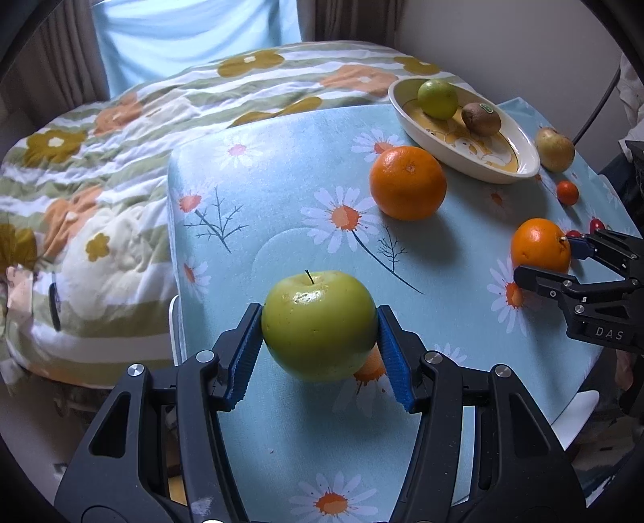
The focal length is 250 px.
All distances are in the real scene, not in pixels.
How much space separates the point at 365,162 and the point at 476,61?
110.4cm

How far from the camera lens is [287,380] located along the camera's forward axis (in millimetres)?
127

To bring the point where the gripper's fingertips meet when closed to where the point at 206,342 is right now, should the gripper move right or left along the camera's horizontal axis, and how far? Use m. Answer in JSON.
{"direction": "left", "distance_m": 0.070}

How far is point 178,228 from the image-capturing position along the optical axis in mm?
165

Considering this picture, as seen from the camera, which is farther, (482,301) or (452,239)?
(452,239)

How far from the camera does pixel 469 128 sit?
240 millimetres

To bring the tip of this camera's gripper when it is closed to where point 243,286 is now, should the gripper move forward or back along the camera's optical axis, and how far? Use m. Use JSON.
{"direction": "forward", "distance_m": 0.025}

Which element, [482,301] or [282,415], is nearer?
[282,415]

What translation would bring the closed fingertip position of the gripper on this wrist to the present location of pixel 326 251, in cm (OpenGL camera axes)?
(0.4, 3.1, -3.8)

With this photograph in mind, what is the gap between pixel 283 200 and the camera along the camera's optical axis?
7.50 inches

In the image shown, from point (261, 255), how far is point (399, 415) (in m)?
0.137

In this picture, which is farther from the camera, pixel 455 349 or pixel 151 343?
pixel 151 343

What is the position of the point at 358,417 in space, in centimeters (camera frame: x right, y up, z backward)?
(2.2, -9.8, -11.6)

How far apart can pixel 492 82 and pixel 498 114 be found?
34.58 inches

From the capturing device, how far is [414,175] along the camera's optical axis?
15.0 cm

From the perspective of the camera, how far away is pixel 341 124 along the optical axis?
0.246 meters

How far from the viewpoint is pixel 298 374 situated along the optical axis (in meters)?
0.096

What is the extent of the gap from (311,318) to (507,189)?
25.3 cm

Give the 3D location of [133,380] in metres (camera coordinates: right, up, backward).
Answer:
(-0.060, -0.044, -0.054)

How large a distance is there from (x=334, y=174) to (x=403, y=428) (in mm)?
196

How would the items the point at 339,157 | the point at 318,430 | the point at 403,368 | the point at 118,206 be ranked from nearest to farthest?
the point at 403,368, the point at 318,430, the point at 339,157, the point at 118,206

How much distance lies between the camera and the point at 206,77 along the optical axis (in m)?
0.685

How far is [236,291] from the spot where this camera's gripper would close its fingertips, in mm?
59

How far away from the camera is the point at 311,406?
0.120 metres

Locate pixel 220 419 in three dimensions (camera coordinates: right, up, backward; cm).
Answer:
(-5.9, -10.3, -11.2)

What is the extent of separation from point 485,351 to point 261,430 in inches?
6.01

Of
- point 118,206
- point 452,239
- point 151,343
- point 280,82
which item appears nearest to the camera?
point 452,239
